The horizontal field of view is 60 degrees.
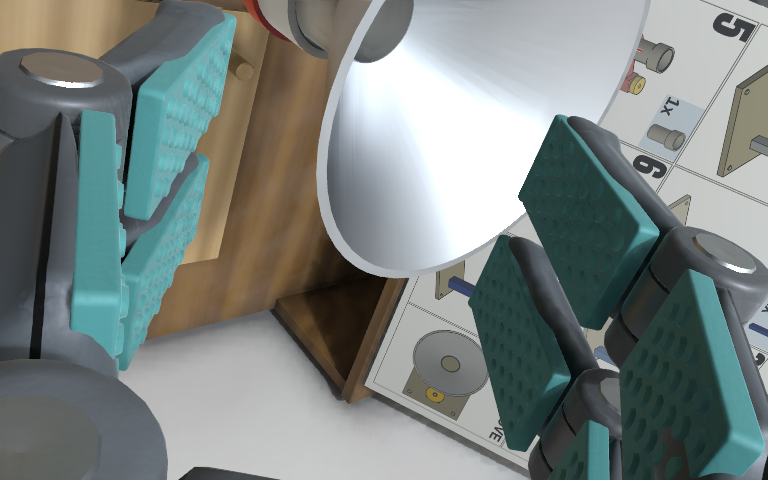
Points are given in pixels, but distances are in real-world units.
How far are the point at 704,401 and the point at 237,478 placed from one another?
48 mm

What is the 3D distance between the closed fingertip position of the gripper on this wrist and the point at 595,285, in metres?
0.046

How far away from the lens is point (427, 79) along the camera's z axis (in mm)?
277

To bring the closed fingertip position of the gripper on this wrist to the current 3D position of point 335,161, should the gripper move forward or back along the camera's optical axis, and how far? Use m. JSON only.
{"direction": "forward", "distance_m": 0.087}

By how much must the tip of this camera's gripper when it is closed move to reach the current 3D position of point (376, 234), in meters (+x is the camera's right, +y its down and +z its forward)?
(0.001, 0.004, 0.111)

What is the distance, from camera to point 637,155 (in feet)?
1.512

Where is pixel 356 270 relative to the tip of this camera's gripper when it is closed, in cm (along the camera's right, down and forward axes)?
(-3.0, 4.3, 66.3)

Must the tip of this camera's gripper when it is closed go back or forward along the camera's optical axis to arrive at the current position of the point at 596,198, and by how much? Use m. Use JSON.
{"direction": "back", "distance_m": 0.019}

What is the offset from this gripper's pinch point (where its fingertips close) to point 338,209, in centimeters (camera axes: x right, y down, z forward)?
(-1.1, -0.4, 8.2)

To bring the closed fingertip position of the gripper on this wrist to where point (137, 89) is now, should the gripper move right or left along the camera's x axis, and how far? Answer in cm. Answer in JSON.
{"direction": "left", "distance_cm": 3.1}

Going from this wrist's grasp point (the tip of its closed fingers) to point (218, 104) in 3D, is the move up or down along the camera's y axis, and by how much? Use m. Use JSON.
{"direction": "up", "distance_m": 0.020}

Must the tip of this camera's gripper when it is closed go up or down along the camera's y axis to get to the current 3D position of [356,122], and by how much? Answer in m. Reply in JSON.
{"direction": "up", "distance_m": 0.039}

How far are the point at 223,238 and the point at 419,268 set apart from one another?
15.83 inches

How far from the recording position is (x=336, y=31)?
21.0cm

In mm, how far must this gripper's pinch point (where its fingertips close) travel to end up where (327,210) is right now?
71

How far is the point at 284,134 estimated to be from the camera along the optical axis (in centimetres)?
59.1

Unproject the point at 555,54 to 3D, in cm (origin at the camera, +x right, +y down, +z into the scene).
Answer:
(6.9, -7.5, 26.5)

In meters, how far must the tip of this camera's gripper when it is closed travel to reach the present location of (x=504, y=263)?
0.035

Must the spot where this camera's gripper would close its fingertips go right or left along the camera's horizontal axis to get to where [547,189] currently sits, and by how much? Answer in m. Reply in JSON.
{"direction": "right", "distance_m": 0.035}

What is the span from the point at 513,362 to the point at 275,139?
0.491 meters
